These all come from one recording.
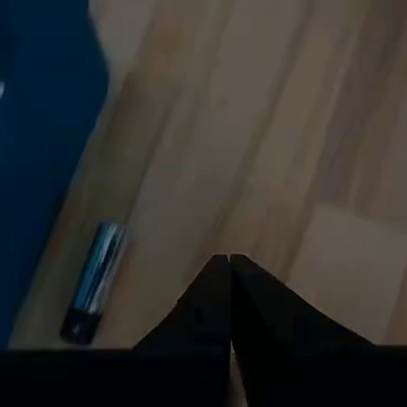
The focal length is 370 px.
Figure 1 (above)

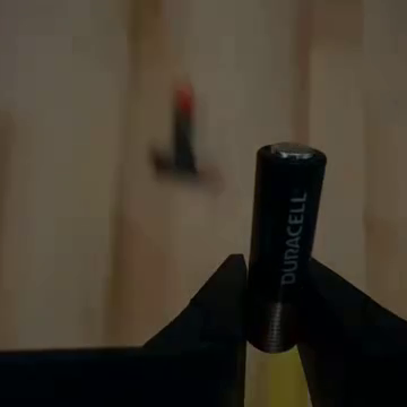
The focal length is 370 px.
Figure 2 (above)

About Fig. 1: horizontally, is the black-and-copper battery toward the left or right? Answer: left
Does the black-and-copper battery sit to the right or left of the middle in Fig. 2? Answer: right
